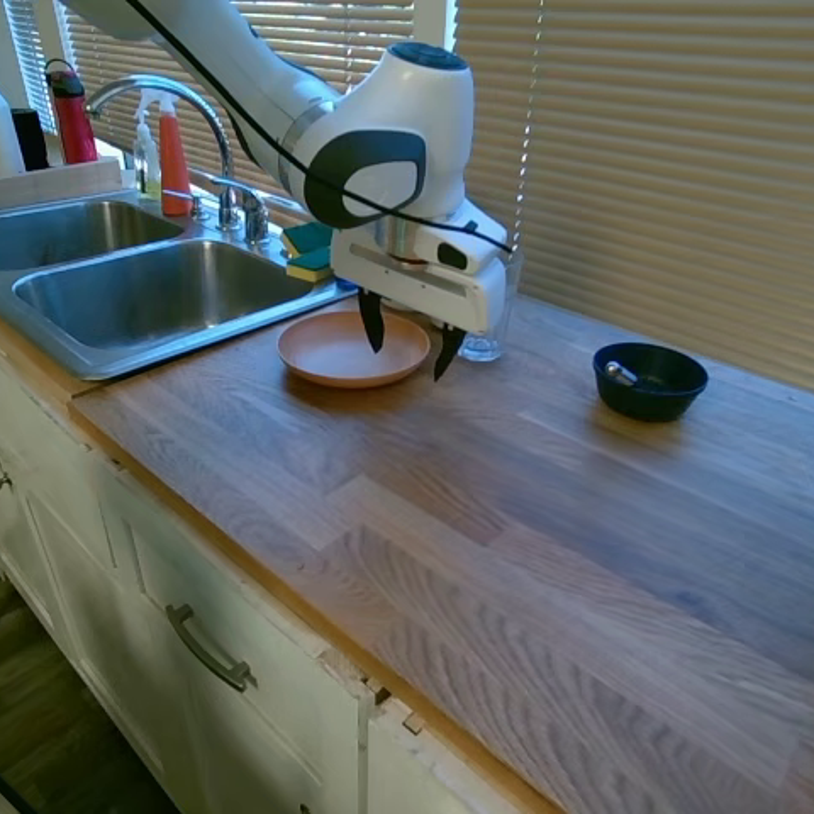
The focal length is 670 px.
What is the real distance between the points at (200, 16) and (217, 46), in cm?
2.9
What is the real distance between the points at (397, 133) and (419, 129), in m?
0.024
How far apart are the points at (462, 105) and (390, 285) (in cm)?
20.6
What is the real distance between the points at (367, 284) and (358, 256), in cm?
3.2
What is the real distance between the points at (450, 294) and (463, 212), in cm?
8.0
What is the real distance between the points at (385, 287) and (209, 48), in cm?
28.5
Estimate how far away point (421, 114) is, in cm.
53.8
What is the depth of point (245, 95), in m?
0.570
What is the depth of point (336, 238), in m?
0.715
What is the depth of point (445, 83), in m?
0.530
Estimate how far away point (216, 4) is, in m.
0.502
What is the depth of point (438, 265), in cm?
64.2
